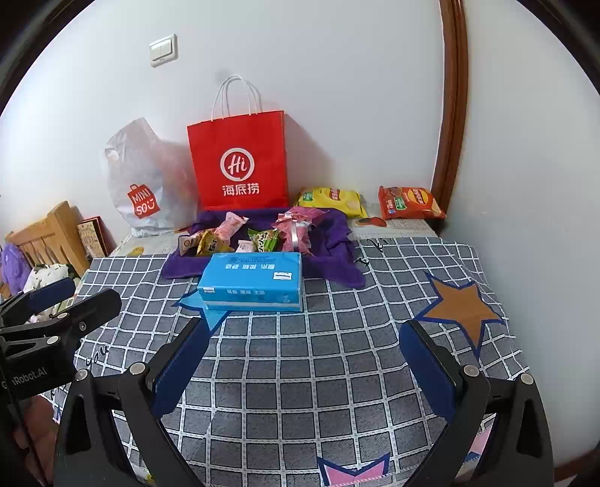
Is the blue pack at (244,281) wider than what fits between fingers that open to 6.5 in?
[A] No [B] Yes
[A] No
Would a person carrying the red paper bag at (238,154) over to the purple cloth at (332,262) have to move it toward the right or the left side of the photo?
[A] left [B] right
[B] right
As seen in the frame, should the red paper bag at (238,154) be carried up or down to reach the purple cloth at (332,262)?
[A] up [B] down
[B] down
Looking at the red paper bag at (238,154), would the blue pack have to come closer to the camera or go farther from it to end up there?
[A] closer [B] farther
[B] farther
Vertical direction only, in the image: which way is the red paper bag at (238,154) from the blue pack, up or down?
[A] up [B] down
[A] up
camera frame: the location of the purple cloth at (332,262) relative to the green snack packet at (265,241), as left/right, up/down, forward/back distances?
[A] right: 4.8 in; down: 1.6 in; back: 1.5 in [B] left: 4.8 in; up: 1.6 in; back: 1.5 in [C] left: 4.8 in; down: 1.6 in; back: 1.5 in [D] right: 4.8 in; up: 1.6 in; back: 1.5 in
[A] right: 4.8 in; down: 1.6 in; back: 1.5 in
